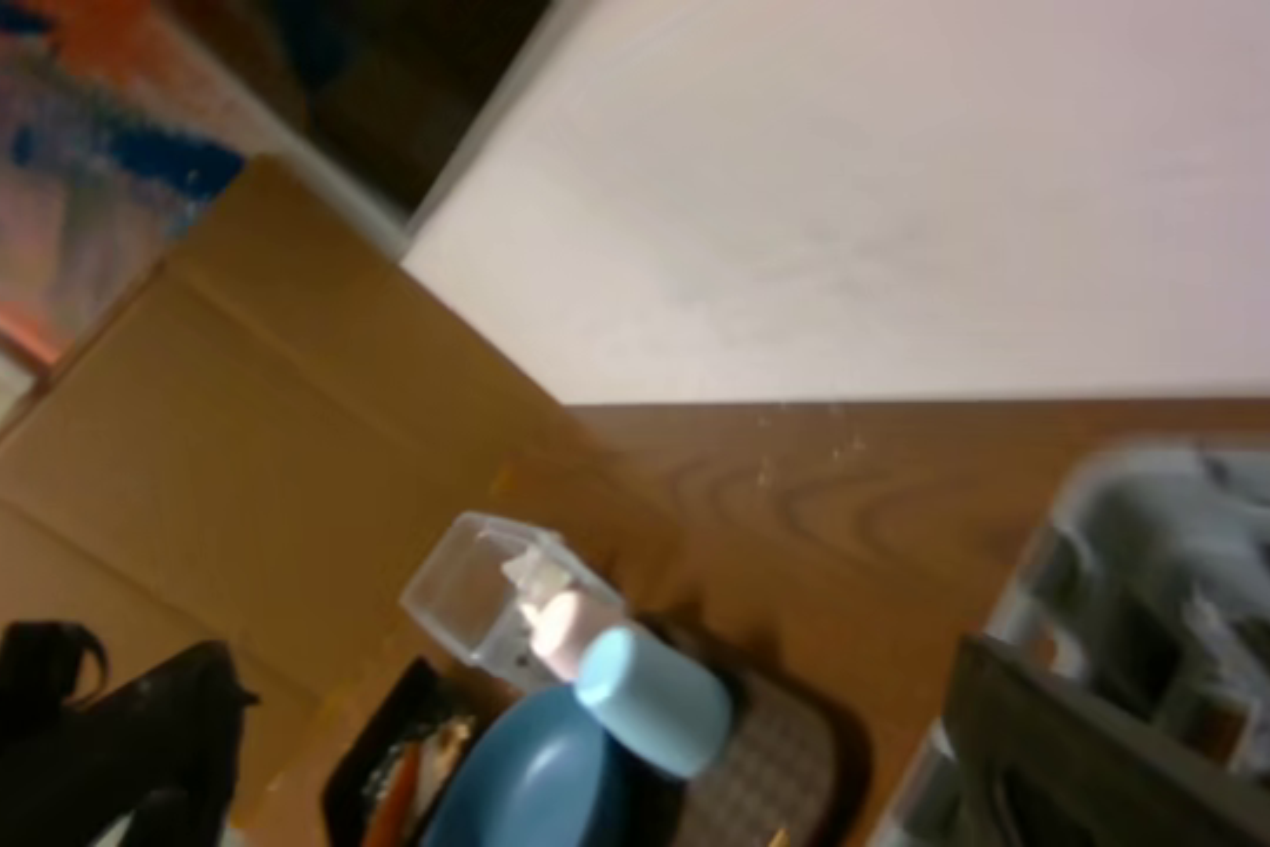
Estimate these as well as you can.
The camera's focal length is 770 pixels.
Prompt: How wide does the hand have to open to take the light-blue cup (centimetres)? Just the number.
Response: 6.6

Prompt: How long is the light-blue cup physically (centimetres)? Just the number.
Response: 10.3

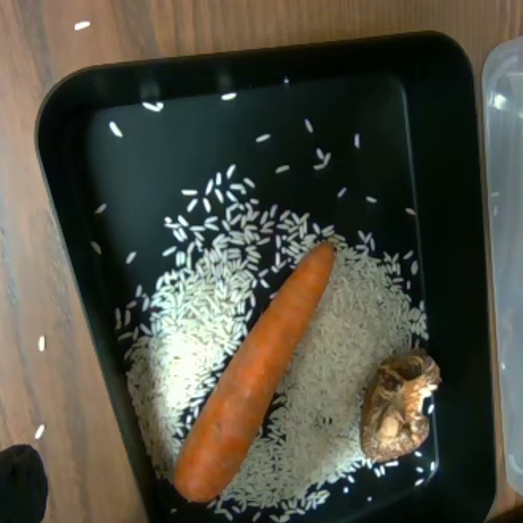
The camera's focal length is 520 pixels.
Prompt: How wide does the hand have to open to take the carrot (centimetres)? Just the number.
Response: 2.4

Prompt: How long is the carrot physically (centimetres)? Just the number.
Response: 13.0

